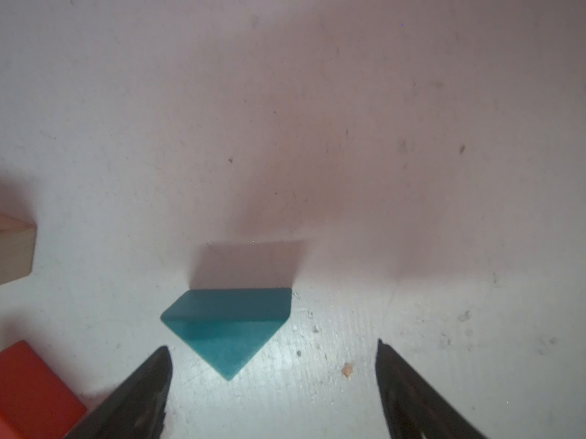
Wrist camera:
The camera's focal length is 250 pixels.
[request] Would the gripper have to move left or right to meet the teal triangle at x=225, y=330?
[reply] left
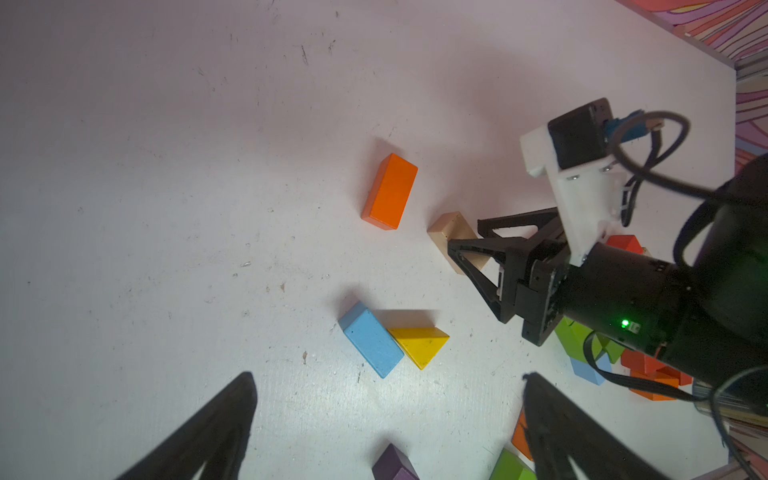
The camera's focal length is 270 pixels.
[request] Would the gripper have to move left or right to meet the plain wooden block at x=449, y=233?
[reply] right
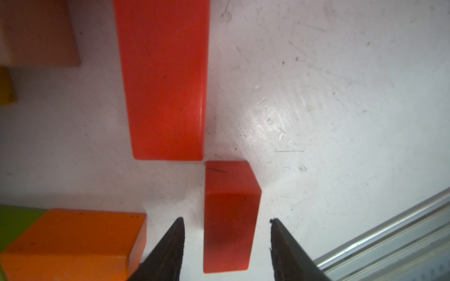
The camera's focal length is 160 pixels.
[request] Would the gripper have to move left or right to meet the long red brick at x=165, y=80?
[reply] left
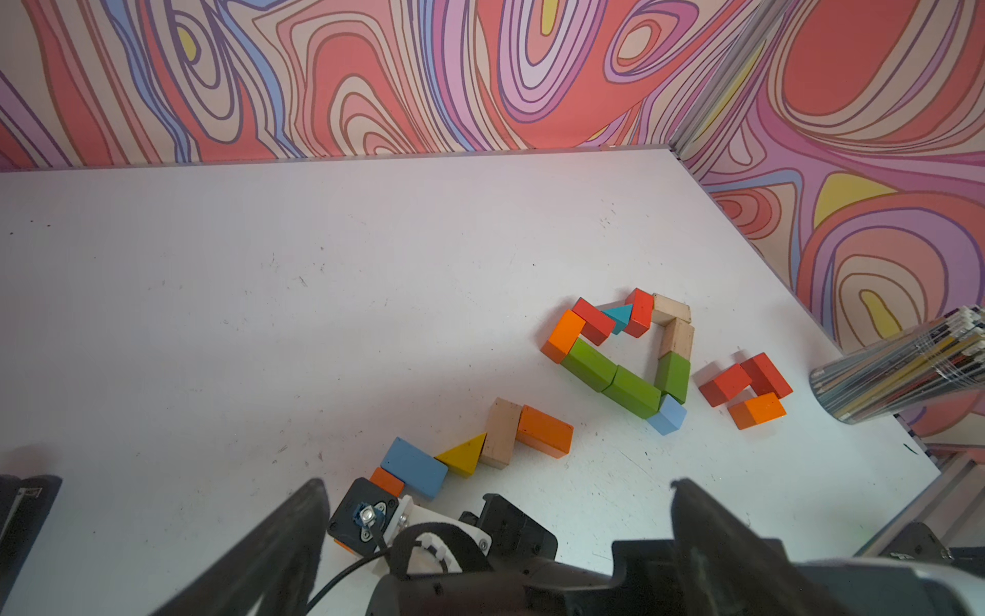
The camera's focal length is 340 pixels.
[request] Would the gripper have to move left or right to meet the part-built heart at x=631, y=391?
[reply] right
